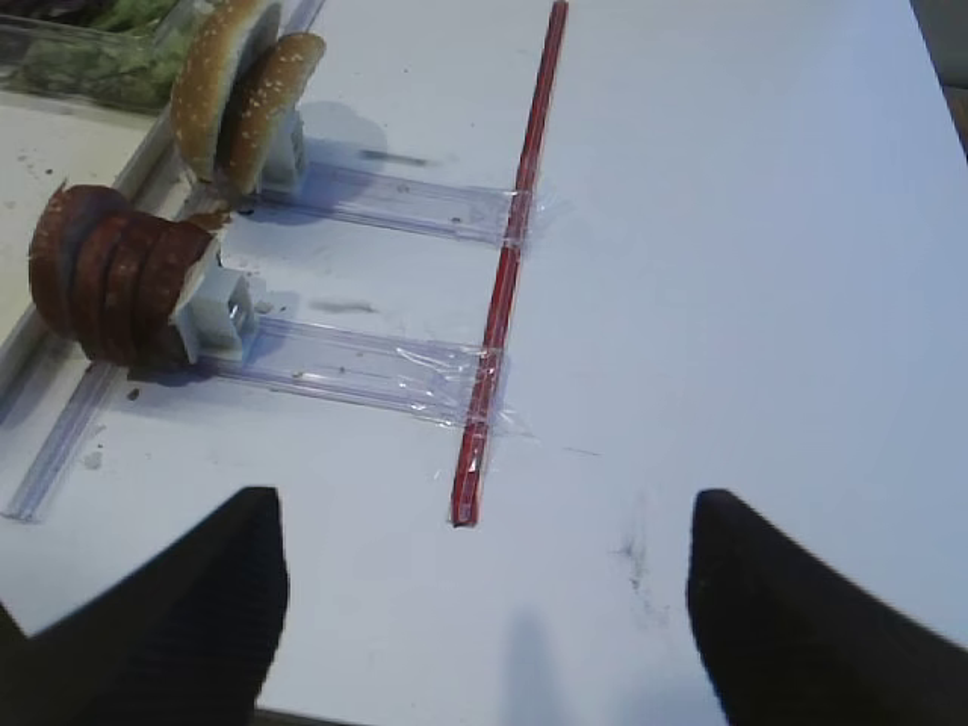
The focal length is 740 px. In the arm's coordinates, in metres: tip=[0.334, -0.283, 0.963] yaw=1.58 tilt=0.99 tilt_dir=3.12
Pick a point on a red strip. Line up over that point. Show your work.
Red strip: at (465, 498)
Where the gripper would land: (461, 715)
Error right in the image ≈ 0.001 m
Error up in the image ≈ 0.080 m
Image right, in the arm's axes = (cos(yaw), sin(yaw)) = (cos(1.58), sin(1.58)) = (-0.009, 1.000)
Image up, in the arm's axes = (-sin(yaw), cos(yaw)) = (-1.000, -0.009)
Move = error right × image right + error up × image up = 0.001 × (-0.009, 1.000) + 0.080 × (-1.000, -0.009) = (-0.080, 0.000) m
Goal = tip + move = (0.334, -0.283) + (-0.080, 0.000) = (0.254, -0.283) m
Length of the move = √((-0.080)² + 0.000²) = 0.080 m
Lined up before moving (within 0.02 m)? 0.080 ≥ 0.02, so no
